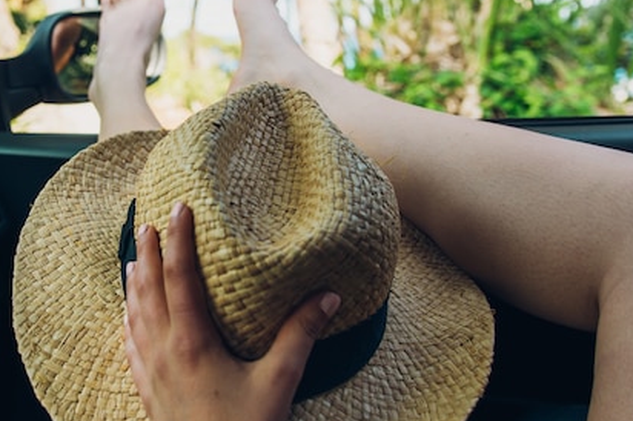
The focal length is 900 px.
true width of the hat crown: 18 cm
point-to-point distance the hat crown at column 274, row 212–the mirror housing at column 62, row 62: 52 cm
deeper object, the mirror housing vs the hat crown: The mirror housing
